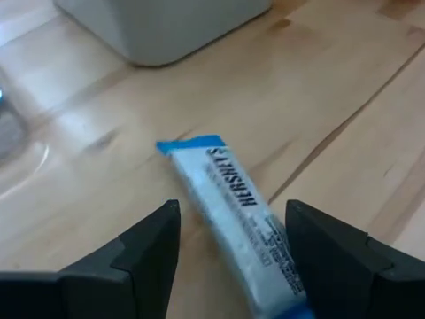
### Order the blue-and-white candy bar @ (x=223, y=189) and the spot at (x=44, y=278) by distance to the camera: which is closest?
the spot at (x=44, y=278)

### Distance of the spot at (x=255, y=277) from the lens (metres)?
0.094 metres

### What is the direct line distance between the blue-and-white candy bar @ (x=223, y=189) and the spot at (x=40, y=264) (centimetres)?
7.9 centimetres

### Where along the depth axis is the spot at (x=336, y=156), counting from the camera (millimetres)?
133 millimetres

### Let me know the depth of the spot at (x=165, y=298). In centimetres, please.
8.4 centimetres

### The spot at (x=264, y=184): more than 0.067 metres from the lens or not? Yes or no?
yes

